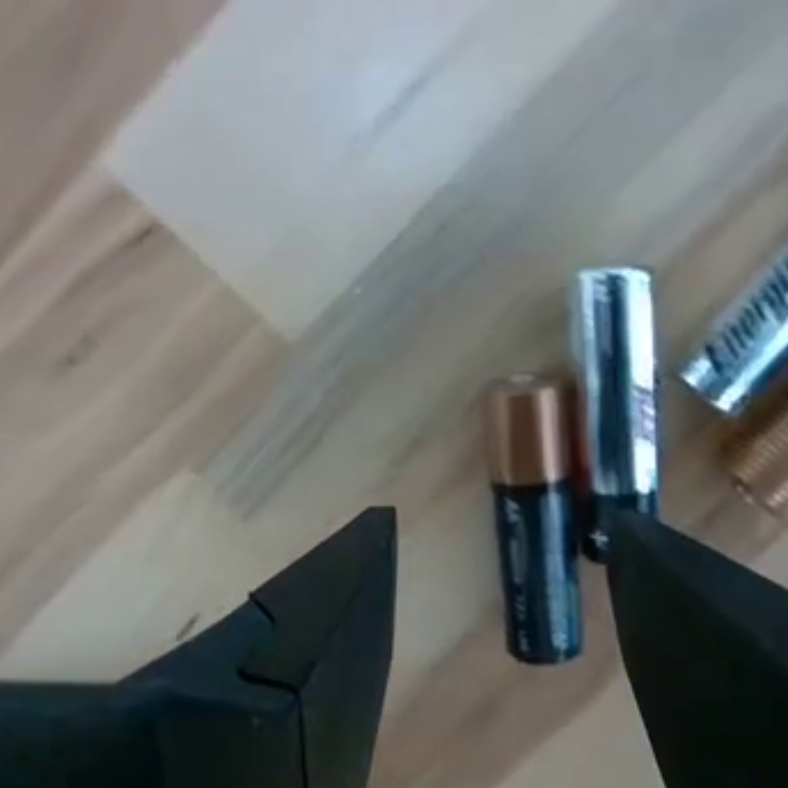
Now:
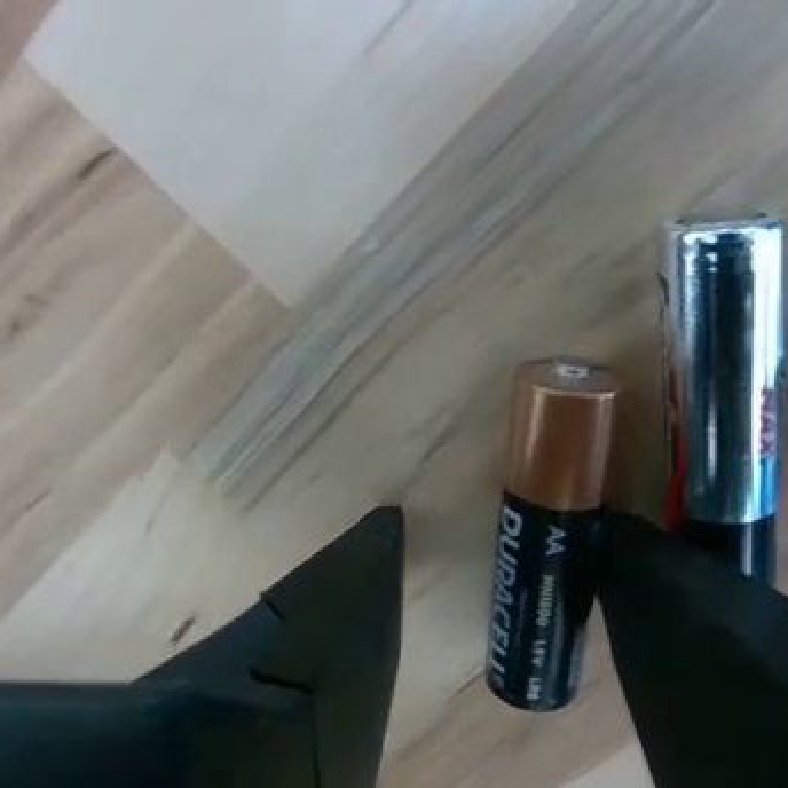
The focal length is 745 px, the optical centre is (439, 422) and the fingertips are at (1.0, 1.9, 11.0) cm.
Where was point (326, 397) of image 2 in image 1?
[319, 415]
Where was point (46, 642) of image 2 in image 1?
[66, 643]
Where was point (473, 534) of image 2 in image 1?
[438, 523]
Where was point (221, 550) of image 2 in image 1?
[224, 552]
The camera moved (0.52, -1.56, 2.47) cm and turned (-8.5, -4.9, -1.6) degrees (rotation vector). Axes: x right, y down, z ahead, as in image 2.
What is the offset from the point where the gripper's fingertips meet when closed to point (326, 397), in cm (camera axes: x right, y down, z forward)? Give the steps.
Match in image 1: (319, 415)
Lens distortion: small
Without the rotation = (319, 415) rotated by (8.5, 4.9, 1.6) degrees = (384, 302)
Shift in y = 302 - 397 = -95 px
Pixels from centre = 302 - 422 = -120 px
Depth = (focal length * move down - pixels from centre * move ahead) / shift = (745 * (-1.56) - (-120) * 2.47) / (-95) = (-1162.2 - (-296.4)) / (-95) = -865.8 / (-95) = 9.1 cm
Right of the camera = (x - centre x) * depth / focal length = (326 - 439) * 9.1 / 745 = -1.4 cm
Down from the camera = (y - centre y) * depth / focal length = (397 - 422) * 9.1 / 745 = -0.3 cm
Offset = (right, down, depth) - fingertips = (-1.4, -0.3, 9.1) - (1.0, 1.9, 11.0) = (-2.4, -2.2, -1.9) cm
Would the fingertips close on that exact spot? no
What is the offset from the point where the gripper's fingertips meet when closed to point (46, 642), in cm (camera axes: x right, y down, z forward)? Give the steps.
Match in image 1: (66, 643)
Lens distortion: small
Without the rotation = (66, 643) rotated by (8.5, 4.9, 1.6) degrees = (148, 512)
Shift in y = 512 - 642 = -130 px
Pixels from centre = 512 - 422 = 90 px
Depth = (focal length * move down - pixels from centre * move ahead) / shift = (745 * (-1.56) - 90 * 2.47) / (-130) = (-1162.2 - 222.3) / (-130) = -1384.5 / (-130) = 10.7 cm
Right of the camera = (x - centre x) * depth / focal length = (46 - 439) * 10.7 / 745 = -5.6 cm
Down from the camera = (y - centre y) * depth / focal length = (642 - 422) * 10.7 / 745 = 3.2 cm
Offset = (right, down, depth) - fingertips = (-5.6, 3.2, 10.7) - (1.0, 1.9, 11.0) = (-6.6, 1.3, -0.3) cm
Would the fingertips close on that exact spot? no
